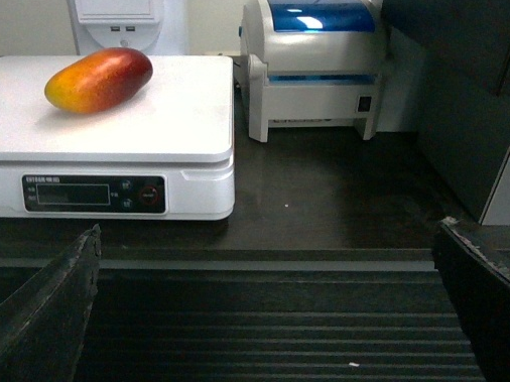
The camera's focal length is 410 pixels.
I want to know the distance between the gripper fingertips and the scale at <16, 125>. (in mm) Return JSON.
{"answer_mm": 380}

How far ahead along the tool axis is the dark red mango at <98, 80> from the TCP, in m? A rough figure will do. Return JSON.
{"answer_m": 0.31}

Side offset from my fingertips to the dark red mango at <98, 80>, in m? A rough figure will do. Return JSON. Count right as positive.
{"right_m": -0.14}

